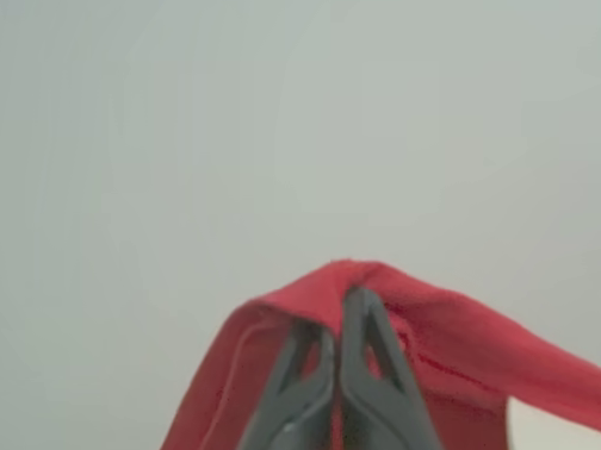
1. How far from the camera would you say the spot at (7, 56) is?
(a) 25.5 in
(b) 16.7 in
(b)
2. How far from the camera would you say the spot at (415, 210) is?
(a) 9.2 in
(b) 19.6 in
(b)
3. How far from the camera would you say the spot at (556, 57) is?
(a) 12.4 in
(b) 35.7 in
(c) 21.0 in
(c)
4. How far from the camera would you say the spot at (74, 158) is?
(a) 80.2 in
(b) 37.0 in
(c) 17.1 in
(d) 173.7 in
(c)
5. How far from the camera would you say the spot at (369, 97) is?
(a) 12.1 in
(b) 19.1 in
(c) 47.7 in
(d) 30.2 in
(b)
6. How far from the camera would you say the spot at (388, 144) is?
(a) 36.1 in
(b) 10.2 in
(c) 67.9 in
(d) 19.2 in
(d)
